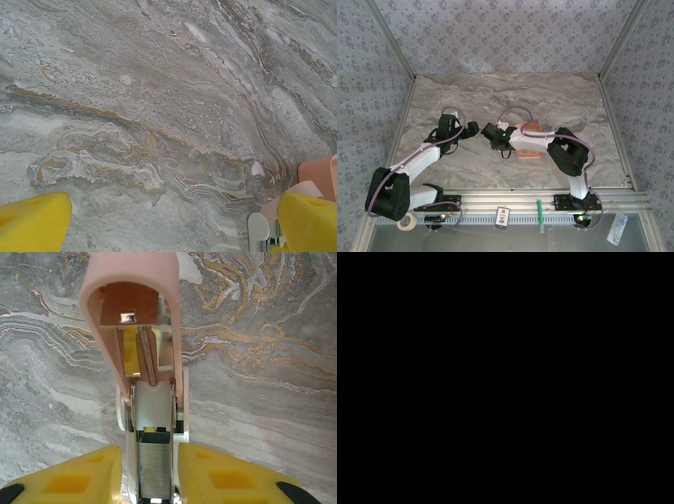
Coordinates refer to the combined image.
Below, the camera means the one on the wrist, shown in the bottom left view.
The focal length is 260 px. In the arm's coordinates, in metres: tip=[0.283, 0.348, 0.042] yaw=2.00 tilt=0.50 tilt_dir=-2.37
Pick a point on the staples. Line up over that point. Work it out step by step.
Staples: at (155, 463)
Going straight down, the gripper lands at: (152, 452)
Gap right in the image ≈ 0.001 m
Gap up in the image ≈ -0.005 m
Image right, in the arm's axes = (cos(yaw), sin(yaw)) = (cos(2.00), sin(2.00)) = (-0.416, 0.909)
Image up, in the arm's axes = (-sin(yaw), cos(yaw)) = (-0.909, -0.416)
Move = gap right · image right + gap up · image up = 0.001 · (-0.416, 0.909) + (-0.005) · (-0.909, -0.416) = (0.004, 0.003) m
Target = tip + move = (0.283, 0.348) + (0.004, 0.003) = (0.287, 0.351) m
Length of the move = √(0.004² + 0.003²) = 0.005 m
Lined up before moving (within 0.02 m)? 0.005 < 0.02, so yes
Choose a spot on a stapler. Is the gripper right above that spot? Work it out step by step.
Stapler: at (152, 399)
Going straight down, the gripper lands at: (152, 452)
Gap right in the image ≈ 0.002 m
Gap up in the image ≈ 0.020 m
Image right, in the arm's axes = (cos(yaw), sin(yaw)) = (cos(2.00), sin(2.00)) = (-0.416, 0.909)
Image up, in the arm's axes = (-sin(yaw), cos(yaw)) = (-0.909, -0.416)
Move = gap right · image right + gap up · image up = 0.002 · (-0.416, 0.909) + 0.020 · (-0.909, -0.416) = (-0.019, -0.007) m
Target = tip + move = (0.283, 0.348) + (-0.019, -0.007) = (0.264, 0.341) m
Length of the move = √((-0.019)² + (-0.007)²) = 0.02025 m
Lined up (within 0.02 m)? 0.02025 ≥ 0.02, so no
